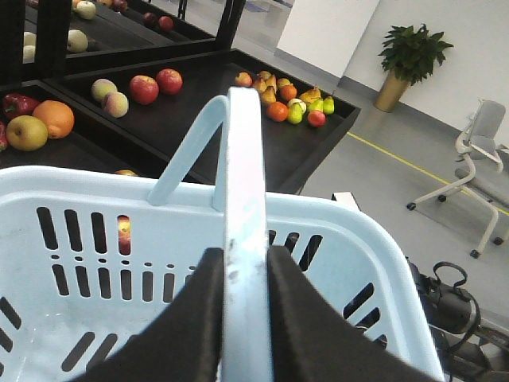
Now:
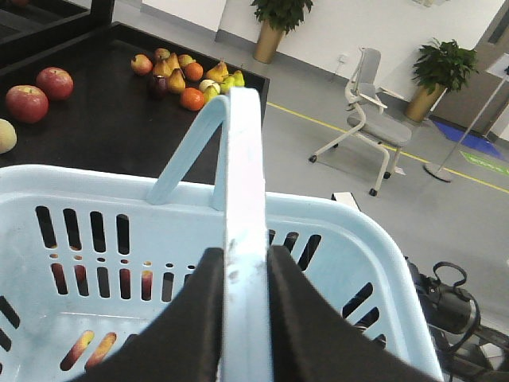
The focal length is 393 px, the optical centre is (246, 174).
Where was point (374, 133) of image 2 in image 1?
[486, 189]
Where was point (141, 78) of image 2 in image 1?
hidden
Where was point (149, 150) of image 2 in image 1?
hidden
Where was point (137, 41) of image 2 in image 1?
[249, 66]
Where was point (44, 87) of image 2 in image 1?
[159, 81]
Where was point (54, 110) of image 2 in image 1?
[162, 99]
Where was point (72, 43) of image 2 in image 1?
[192, 57]
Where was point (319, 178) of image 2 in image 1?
[413, 226]
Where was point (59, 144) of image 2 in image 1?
[158, 121]
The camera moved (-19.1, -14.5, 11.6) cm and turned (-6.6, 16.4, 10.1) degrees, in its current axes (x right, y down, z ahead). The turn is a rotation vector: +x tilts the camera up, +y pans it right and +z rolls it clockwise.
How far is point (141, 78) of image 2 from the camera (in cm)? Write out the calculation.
In image 1: hidden, so can't triangulate
Estimated depth ≈ 149.6 cm
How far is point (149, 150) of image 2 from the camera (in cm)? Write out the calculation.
In image 1: hidden, so can't triangulate
Estimated depth ≈ 108.3 cm
